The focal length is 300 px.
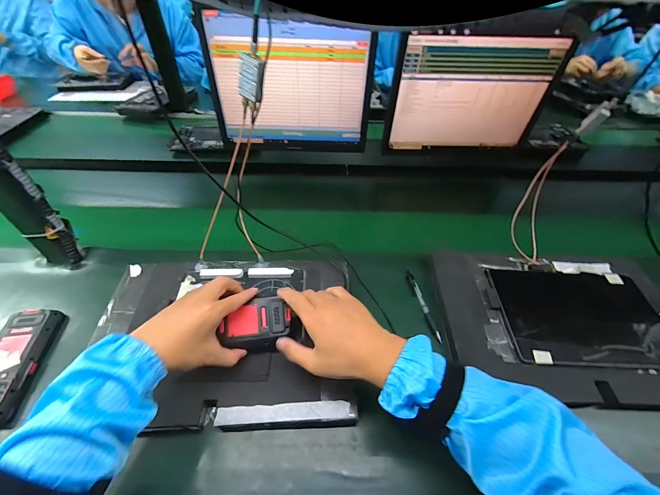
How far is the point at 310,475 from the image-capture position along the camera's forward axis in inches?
14.26

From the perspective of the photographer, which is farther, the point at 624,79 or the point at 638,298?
the point at 624,79

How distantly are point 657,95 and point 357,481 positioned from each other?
1496 millimetres

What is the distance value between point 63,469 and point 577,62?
1.510 meters

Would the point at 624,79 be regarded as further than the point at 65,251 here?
Yes

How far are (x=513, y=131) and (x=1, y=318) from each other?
1.106 m

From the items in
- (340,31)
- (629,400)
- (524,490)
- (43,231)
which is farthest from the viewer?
(340,31)

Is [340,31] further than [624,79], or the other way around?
[624,79]

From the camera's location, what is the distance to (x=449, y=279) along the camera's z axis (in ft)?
1.741

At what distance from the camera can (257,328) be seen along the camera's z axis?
0.419m

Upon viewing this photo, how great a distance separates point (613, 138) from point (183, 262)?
1491 millimetres

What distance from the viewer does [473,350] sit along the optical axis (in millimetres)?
456

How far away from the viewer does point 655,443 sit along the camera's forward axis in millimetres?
406

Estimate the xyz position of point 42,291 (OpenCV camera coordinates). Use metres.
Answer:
(-0.505, 0.078, 0.526)

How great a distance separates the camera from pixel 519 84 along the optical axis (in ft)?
2.171

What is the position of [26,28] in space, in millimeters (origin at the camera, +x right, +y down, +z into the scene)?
(-1323, -954, 1303)

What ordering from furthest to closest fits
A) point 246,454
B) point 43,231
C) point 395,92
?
point 395,92
point 43,231
point 246,454

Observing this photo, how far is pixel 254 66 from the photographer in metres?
0.337

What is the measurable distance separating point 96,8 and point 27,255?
104.4cm

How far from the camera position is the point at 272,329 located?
419 millimetres

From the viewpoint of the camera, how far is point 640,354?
1.458 feet

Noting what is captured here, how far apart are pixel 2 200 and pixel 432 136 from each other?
828mm

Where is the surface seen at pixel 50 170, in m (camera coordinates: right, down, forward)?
(-0.620, -0.170, 0.663)
